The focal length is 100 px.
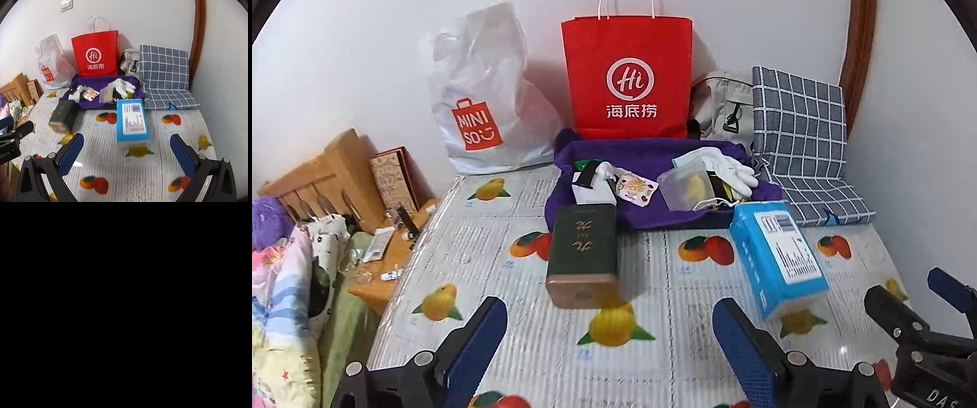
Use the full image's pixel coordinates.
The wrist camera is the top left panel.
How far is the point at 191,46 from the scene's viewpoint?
1.621 feet

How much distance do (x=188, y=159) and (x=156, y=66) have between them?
1.429 feet

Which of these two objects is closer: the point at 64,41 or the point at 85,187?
the point at 85,187

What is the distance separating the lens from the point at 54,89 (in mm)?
533

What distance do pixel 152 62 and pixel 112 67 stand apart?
0.209 metres

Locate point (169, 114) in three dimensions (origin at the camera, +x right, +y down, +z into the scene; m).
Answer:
(0.181, 0.053, 0.372)

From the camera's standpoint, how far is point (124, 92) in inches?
15.18

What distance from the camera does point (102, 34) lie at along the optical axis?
396mm

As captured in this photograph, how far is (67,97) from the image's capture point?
0.425 m

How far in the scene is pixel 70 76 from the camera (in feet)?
1.702

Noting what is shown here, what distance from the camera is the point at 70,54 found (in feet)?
1.849

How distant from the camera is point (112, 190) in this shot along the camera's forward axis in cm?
18.8

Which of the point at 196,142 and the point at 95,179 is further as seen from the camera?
the point at 196,142

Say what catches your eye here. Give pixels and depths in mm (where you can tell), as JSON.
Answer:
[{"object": "clear pouch", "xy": [106, 94]}, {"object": "purple cloth", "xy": [95, 81], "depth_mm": 538}, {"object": "fruit-print packet", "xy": [90, 95], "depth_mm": 458}, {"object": "white glove", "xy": [125, 87], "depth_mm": 418}, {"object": "blue box", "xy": [132, 120], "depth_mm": 291}, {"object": "dark green tin", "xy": [63, 115], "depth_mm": 303}]

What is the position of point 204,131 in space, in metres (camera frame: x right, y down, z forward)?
(0.322, 0.121, 0.296)

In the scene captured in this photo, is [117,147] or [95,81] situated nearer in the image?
[117,147]

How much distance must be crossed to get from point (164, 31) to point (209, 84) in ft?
1.343

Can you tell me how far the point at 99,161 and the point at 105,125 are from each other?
133mm
